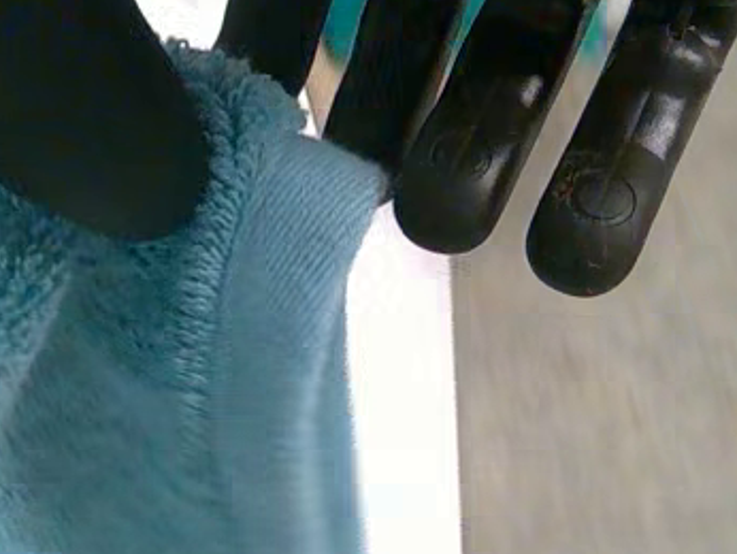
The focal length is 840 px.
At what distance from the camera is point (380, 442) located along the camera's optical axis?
538mm

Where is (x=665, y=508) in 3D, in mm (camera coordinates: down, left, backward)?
(166, -213, -612)

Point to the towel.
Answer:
(231, 386)

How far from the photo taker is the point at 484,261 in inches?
31.12

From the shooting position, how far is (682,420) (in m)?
0.640

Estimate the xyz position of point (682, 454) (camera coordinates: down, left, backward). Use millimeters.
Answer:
(131, -230, -627)

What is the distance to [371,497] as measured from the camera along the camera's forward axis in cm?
50.7

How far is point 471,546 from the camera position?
0.656 meters

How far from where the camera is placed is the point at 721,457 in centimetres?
61.5

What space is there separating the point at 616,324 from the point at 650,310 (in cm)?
2.9

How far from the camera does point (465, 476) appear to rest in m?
0.687

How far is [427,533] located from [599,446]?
16.0 centimetres

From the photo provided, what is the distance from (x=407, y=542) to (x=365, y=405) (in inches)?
3.86

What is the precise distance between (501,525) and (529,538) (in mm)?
24

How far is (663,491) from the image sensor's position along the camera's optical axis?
2.031ft
